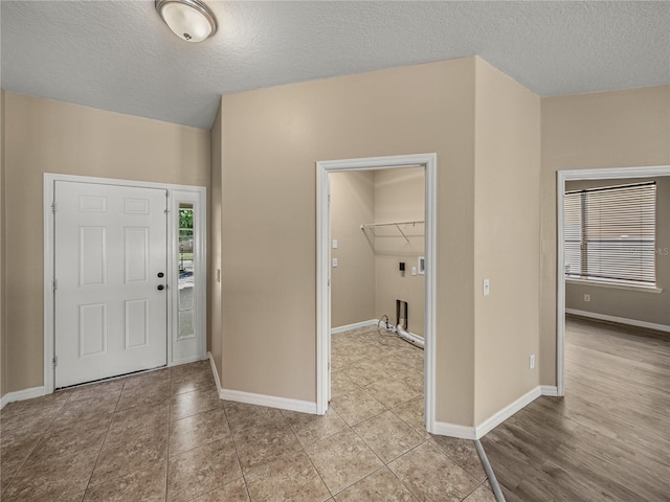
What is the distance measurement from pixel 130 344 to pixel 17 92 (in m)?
2.50

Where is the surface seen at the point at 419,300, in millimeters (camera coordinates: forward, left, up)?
(3957, -1173, -692)

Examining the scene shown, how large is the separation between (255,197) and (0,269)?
222 cm

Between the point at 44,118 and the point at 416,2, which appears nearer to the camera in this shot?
the point at 416,2

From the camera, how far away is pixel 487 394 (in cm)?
213

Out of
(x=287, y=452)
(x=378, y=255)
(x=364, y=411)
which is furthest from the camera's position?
(x=378, y=255)

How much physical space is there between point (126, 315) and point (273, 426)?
2.01 meters

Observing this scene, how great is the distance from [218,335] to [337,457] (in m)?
1.62

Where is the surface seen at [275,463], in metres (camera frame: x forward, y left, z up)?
(1.82, 0.38, -1.36)

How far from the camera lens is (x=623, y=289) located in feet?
15.7

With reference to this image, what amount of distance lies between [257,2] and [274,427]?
278 centimetres

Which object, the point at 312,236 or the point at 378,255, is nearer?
the point at 312,236

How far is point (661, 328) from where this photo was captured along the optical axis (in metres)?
4.38

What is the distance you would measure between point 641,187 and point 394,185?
400 cm

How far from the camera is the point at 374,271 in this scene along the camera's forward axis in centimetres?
470

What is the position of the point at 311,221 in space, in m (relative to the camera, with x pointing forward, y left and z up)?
(2.31, 0.19, 0.24)

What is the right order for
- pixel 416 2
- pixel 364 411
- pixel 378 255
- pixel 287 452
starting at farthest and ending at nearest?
1. pixel 378 255
2. pixel 364 411
3. pixel 287 452
4. pixel 416 2

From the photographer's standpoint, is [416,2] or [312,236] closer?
[416,2]

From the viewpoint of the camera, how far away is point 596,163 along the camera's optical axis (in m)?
2.48

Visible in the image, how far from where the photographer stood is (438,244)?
6.76 ft

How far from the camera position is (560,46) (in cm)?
190

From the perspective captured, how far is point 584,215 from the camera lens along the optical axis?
17.4 ft

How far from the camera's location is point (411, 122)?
2.10 metres
